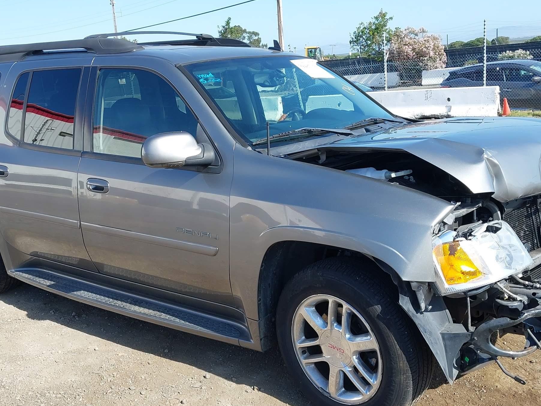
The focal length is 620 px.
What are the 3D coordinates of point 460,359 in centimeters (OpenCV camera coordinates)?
(92, 76, 298)

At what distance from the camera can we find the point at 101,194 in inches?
162

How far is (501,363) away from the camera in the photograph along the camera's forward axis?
388 cm

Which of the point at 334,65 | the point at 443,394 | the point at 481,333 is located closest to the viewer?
the point at 481,333

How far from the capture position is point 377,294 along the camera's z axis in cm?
302

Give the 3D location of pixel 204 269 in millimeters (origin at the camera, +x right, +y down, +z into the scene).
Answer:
(-394, 398, 3697)

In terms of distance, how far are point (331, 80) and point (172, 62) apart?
4.41 ft

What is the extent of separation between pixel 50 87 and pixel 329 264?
265cm

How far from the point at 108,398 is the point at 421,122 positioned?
9.30ft

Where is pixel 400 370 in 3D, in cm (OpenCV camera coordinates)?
(63, 81, 299)

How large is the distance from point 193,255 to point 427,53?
28.0 m

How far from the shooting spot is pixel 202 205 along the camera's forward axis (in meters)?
3.61

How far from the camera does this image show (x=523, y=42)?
124 feet

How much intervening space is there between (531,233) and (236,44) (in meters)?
2.79

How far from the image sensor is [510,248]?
3074 millimetres

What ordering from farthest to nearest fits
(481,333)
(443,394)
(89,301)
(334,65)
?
(334,65) → (89,301) → (443,394) → (481,333)

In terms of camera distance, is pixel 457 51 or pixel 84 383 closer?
pixel 84 383

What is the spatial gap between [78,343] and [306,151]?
2.31 m

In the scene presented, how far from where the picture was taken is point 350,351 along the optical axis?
126 inches

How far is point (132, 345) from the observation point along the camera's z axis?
444 cm

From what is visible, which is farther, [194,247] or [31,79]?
[31,79]

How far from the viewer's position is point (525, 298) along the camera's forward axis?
9.76 feet

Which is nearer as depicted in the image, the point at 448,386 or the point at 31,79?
the point at 448,386
